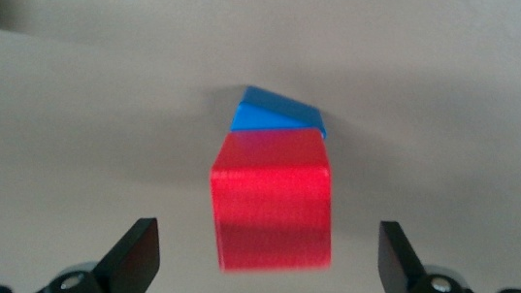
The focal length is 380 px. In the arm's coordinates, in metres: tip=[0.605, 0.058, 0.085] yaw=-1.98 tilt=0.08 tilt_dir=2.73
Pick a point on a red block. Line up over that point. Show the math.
Red block: at (270, 175)
Spot straight below the gripper: (272, 230)
Error right in the picture ≈ -0.001 m
Error up in the picture ≈ 0.029 m
Picture right, in the arm's axes = (cos(yaw), sin(yaw)) = (cos(-1.98), sin(-1.98)) = (-0.398, -0.917)
Picture up, in the arm's axes = (-sin(yaw), cos(yaw)) = (0.917, -0.398)
Move = error right · picture right + error up · picture up = -0.001 · (-0.398, -0.917) + 0.029 · (0.917, -0.398) = (0.027, -0.011) m
New position = tip + move = (0.605, 0.058) + (0.027, -0.011) = (0.632, 0.047) m
Distance to move = √(0.027² + (-0.011)²) = 0.029 m
Lined up before moving (within 0.02 m)? 0.029 ≥ 0.02, so no
